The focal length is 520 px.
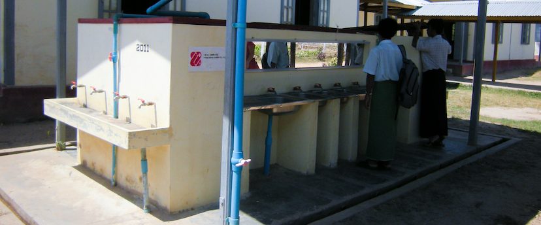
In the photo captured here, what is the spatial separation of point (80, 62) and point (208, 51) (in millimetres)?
1726

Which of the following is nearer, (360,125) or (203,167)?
(203,167)

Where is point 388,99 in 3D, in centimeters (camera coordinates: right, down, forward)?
(128, -14, 561)

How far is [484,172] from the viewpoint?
6.10 m

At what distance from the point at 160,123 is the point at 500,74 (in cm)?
1921

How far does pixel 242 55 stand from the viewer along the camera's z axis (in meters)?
3.45

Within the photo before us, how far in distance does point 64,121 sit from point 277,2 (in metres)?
7.10

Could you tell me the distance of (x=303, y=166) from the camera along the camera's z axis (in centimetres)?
548

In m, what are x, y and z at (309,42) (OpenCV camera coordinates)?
(0.42, -0.76, 5.61)

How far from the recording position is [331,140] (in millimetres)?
5727

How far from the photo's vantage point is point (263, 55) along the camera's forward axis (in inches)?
205

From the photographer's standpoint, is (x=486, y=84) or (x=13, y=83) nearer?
(x=13, y=83)

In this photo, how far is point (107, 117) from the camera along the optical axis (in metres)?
4.60

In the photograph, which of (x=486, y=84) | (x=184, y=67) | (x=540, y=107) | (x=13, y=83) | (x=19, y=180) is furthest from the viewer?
(x=486, y=84)

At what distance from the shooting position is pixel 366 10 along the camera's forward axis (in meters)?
17.1

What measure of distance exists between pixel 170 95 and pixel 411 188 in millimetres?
2774

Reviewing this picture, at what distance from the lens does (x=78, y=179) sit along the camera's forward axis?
16.6 ft

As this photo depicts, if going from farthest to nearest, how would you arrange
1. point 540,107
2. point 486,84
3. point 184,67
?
point 486,84 → point 540,107 → point 184,67

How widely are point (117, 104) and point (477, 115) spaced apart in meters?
5.03

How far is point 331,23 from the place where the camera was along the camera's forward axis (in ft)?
41.5

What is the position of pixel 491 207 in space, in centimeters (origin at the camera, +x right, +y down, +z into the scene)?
(211, 90, 495)

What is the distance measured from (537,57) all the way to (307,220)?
30.2m
